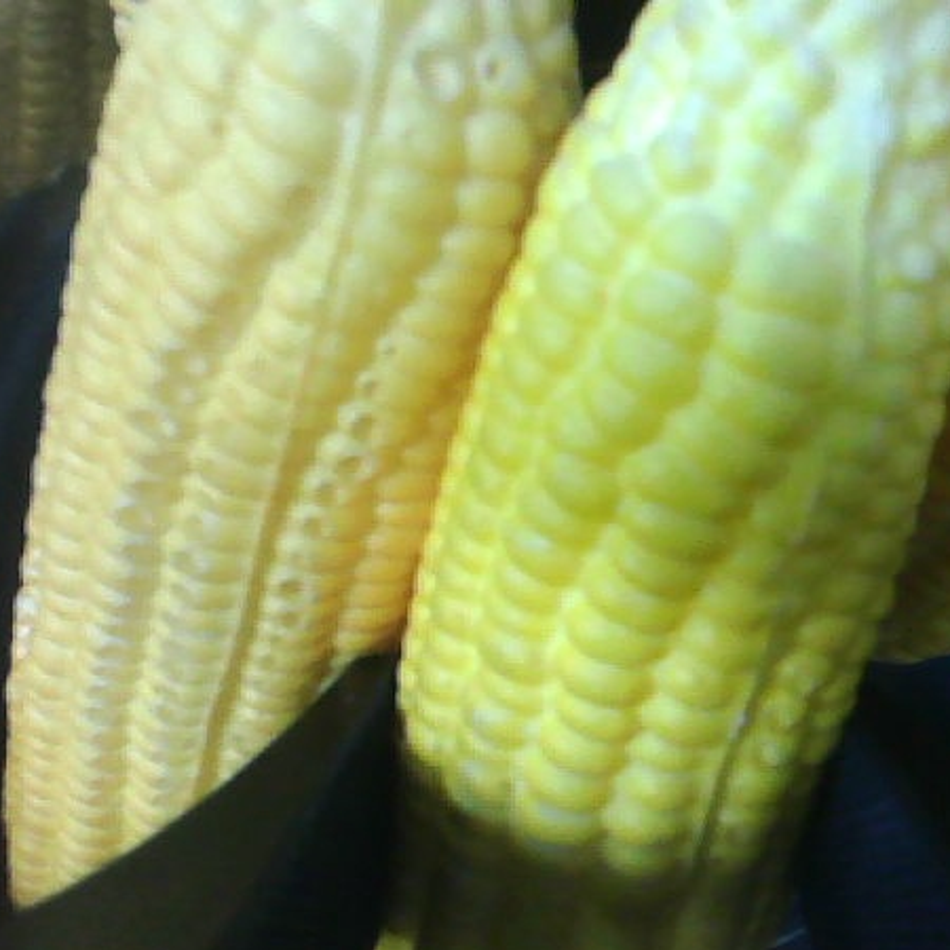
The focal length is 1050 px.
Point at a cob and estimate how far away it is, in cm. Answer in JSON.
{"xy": [315, 169], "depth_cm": 7.9}
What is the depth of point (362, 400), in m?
0.096
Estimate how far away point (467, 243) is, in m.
0.088
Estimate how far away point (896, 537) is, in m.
0.084
